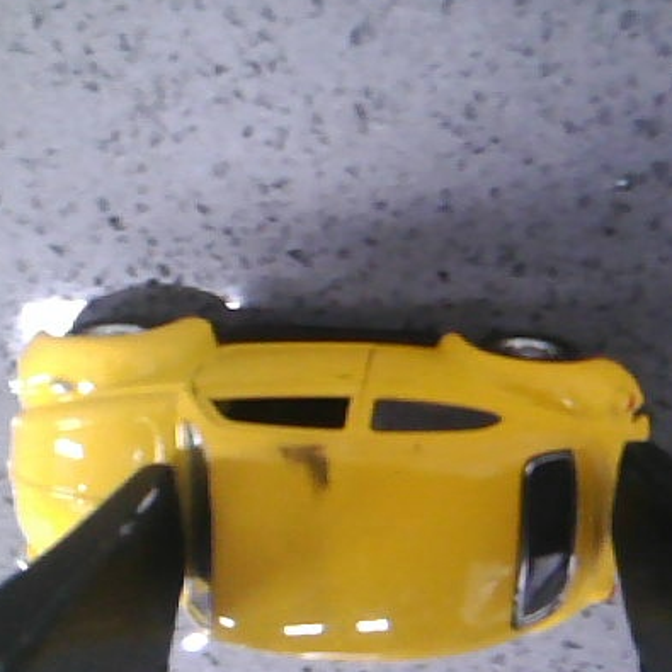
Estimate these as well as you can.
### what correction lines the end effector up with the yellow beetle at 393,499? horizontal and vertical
3 mm to the left; 7 mm up

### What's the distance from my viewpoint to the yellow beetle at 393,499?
about 109 mm

